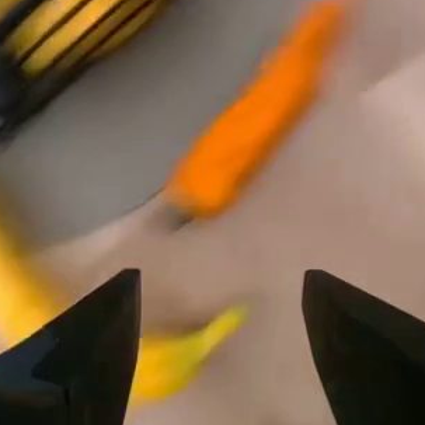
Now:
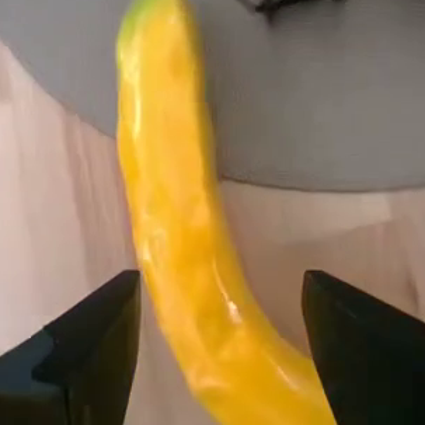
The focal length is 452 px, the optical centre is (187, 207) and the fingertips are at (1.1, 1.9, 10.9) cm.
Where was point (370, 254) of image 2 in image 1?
[128, 257]
